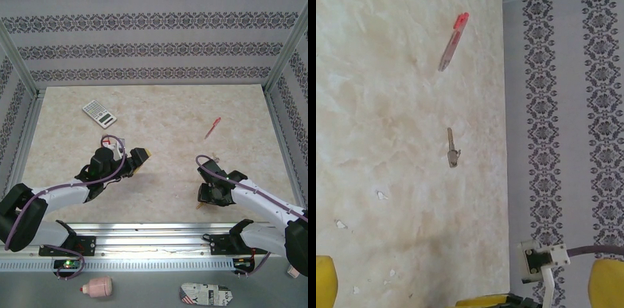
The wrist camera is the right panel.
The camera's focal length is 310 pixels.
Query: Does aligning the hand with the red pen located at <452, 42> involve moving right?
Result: No
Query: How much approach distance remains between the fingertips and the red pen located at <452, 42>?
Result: 386 mm
